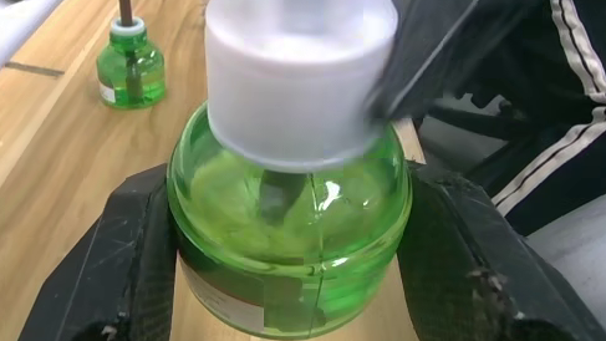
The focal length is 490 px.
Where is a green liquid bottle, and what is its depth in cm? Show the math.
Pixel: (291, 274)
Edge pixels: (173, 214), (398, 241)
Size in the image = √((398 - 173)² + (241 - 214)²) = 227 px
Actual size ≈ 3.5 cm
Distance = focal length × actual size / size in the image = 490 × 3.5 / 227 = 7.6 cm
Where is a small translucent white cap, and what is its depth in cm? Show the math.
Pixel: (300, 29)
Edge pixels: (208, 6), (393, 6)
Size in the image = 393 - 208 = 185 px
Actual size ≈ 2.3 cm
Distance = focal length × actual size / size in the image = 490 × 2.3 / 185 = 6.1 cm
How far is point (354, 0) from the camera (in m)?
0.056
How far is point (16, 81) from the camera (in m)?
0.334
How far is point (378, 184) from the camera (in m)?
0.071
